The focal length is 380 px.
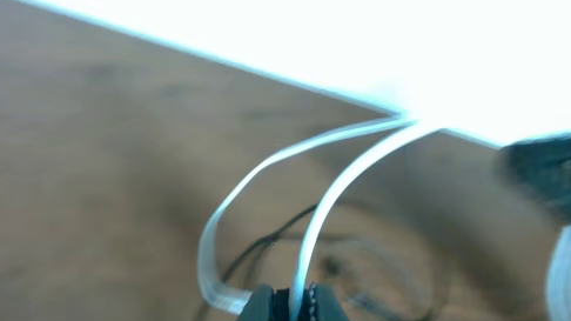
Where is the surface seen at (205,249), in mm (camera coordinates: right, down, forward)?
(-82, 91, 388)

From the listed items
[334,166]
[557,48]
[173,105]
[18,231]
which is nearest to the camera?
[18,231]

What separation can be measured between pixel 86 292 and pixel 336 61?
44.4 cm

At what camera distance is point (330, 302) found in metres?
0.080

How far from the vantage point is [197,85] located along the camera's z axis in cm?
51.4

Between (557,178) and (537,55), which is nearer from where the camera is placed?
(557,178)

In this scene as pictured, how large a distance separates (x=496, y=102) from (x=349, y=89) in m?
0.262

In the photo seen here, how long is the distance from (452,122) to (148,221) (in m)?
0.554

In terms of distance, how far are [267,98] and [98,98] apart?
218 mm

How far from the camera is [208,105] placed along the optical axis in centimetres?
50.1

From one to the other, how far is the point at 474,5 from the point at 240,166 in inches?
14.93

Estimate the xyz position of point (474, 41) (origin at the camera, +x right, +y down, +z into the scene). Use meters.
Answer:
(0.277, -0.174, 0.555)

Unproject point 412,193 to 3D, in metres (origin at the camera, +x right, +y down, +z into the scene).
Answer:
(0.187, 0.048, 0.555)

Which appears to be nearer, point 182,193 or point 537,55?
point 182,193

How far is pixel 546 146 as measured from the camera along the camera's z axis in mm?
178

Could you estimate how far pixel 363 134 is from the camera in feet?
1.924

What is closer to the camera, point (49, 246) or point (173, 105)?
point (49, 246)

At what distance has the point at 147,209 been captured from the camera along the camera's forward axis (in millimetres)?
389

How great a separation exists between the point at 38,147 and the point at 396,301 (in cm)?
42.0

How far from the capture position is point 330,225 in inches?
18.34

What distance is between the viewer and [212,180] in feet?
1.437

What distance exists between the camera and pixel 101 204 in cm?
37.4

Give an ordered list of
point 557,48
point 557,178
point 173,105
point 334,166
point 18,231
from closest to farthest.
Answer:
point 557,178 → point 18,231 → point 173,105 → point 334,166 → point 557,48
